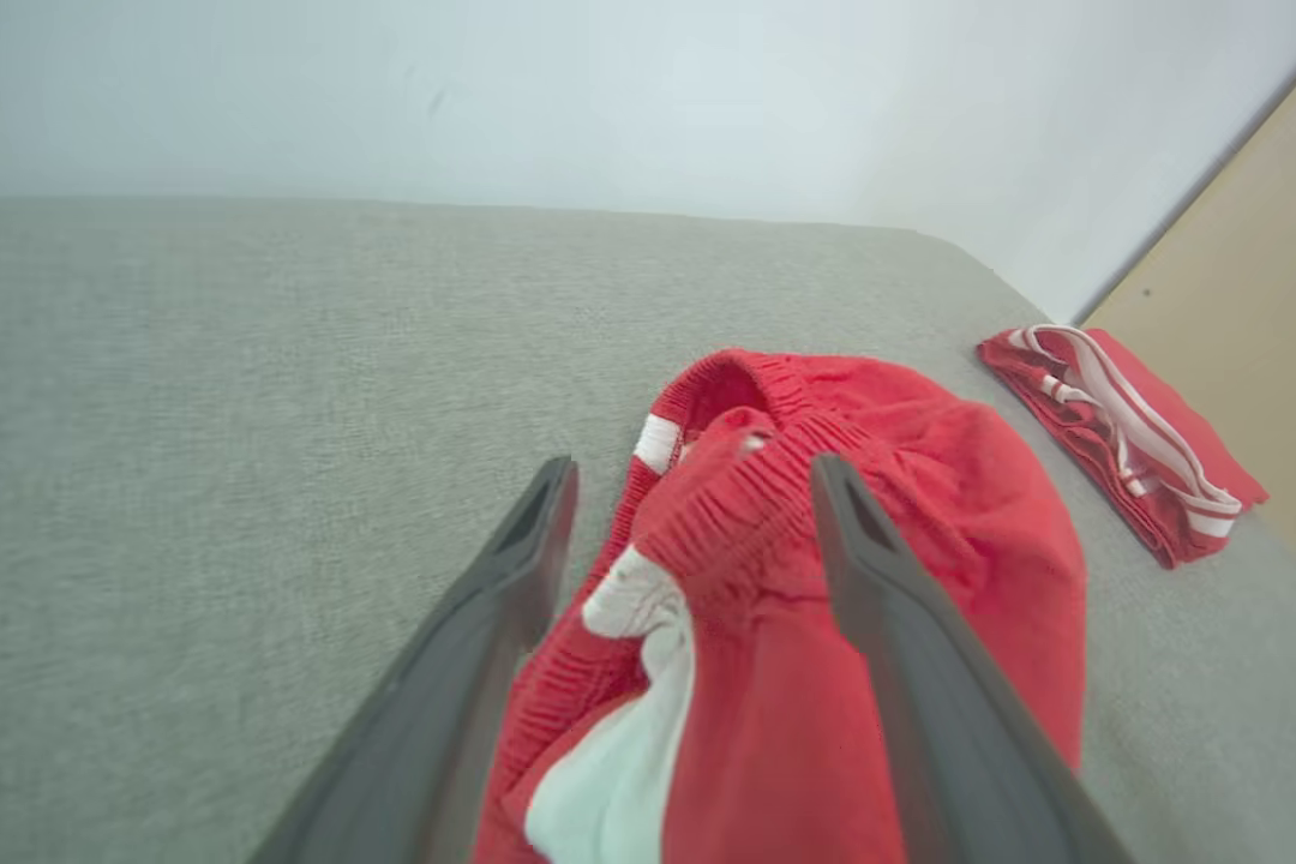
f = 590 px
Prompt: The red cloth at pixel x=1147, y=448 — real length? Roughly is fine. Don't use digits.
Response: Fifteen centimetres.

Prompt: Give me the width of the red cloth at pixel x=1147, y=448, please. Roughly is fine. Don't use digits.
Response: Six centimetres.

